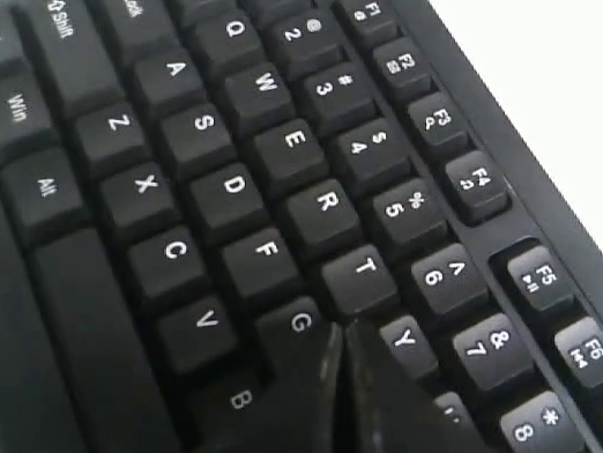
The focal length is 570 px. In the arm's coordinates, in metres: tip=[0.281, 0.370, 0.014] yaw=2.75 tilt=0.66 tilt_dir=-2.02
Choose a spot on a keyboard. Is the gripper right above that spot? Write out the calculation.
Keyboard: at (199, 131)
Going straight down, the gripper lands at: (341, 395)
Gap right in the picture ≈ -0.036 m
Gap up in the picture ≈ 0.064 m
Picture right, in the arm's axes = (cos(yaw), sin(yaw)) = (cos(2.75), sin(2.75)) = (-0.924, 0.382)
Picture up, in the arm's axes = (-sin(yaw), cos(yaw)) = (-0.382, -0.924)
Move = gap right × picture right + gap up × picture up = -0.036 × (-0.924, 0.382) + 0.064 × (-0.382, -0.924) = (0.009, -0.073) m
New position = tip + move = (0.281, 0.370) + (0.009, -0.073) = (0.290, 0.297) m
Length of the move = √(0.009² + (-0.073)²) = 0.074 m
Lined up (within 0.02 m)? 0.074 ≥ 0.02, so no
